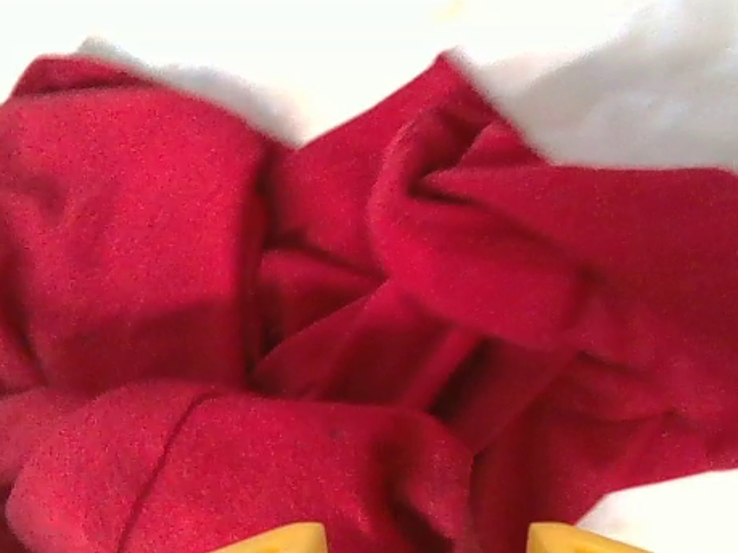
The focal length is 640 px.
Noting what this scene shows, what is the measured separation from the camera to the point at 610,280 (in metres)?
0.13

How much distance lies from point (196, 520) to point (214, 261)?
0.10 metres

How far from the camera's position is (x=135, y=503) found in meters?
0.14

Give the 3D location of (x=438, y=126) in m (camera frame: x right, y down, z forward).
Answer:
(0.019, -0.040, 0.172)

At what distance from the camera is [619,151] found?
0.555 feet

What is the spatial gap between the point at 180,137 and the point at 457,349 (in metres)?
0.14

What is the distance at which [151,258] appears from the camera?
23.5 cm

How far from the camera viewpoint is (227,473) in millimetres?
140

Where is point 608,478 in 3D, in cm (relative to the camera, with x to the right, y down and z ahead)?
(6.2, 5.2, 15.6)

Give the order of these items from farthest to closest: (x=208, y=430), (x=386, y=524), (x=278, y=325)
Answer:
(x=278, y=325) > (x=208, y=430) > (x=386, y=524)

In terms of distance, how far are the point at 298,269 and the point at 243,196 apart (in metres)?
0.03

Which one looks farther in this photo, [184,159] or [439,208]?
[184,159]

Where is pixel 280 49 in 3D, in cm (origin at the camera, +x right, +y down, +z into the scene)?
(-3.4, -8.8, 25.4)

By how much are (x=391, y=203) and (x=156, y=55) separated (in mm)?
204

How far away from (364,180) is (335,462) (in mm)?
107

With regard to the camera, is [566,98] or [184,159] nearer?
[566,98]

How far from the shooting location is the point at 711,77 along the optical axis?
156mm

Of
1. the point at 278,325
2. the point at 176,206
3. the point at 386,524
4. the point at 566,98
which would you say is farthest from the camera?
the point at 176,206

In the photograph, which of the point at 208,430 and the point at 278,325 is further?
the point at 278,325

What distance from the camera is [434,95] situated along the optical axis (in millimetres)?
202

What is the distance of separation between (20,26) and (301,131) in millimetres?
244

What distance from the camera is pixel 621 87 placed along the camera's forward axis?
0.17 meters

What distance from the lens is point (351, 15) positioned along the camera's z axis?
0.764 feet
